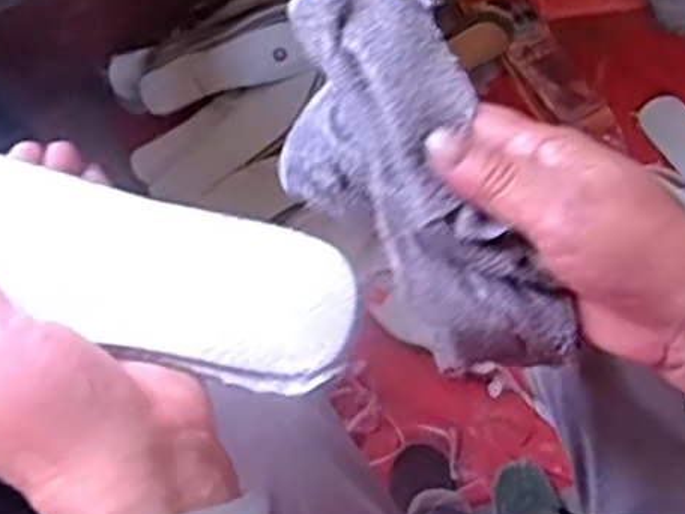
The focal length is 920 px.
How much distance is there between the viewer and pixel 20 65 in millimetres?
959

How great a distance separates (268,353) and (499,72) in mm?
747

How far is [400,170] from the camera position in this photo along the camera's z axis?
0.323 m

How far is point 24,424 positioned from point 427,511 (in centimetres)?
58.8

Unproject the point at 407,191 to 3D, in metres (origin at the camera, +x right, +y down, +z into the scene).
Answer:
(0.024, -0.024, 0.324)

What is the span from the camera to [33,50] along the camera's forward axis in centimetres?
96.1

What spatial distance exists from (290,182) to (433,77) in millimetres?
83

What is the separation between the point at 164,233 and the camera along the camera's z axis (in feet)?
1.124

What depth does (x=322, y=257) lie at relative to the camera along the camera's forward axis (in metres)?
0.345

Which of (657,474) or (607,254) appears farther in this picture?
(657,474)

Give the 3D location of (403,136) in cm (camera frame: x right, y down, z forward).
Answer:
(2.2, -4.4, 32.5)

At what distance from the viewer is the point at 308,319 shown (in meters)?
0.343

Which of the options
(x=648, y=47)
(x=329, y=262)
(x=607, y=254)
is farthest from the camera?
(x=648, y=47)

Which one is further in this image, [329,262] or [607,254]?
[329,262]

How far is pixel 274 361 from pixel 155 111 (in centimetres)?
71.4

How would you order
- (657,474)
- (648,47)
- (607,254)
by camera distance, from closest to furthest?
(607,254) < (657,474) < (648,47)

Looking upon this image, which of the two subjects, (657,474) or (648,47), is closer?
(657,474)

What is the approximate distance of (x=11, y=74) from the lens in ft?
3.141

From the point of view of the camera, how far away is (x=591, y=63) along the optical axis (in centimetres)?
100.9

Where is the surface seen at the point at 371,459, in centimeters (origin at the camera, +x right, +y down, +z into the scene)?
(2.9, 18.2, 85.9)

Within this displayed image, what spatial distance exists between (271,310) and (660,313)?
0.138 m

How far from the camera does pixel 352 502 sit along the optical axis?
0.481m

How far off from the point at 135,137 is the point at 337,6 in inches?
28.60
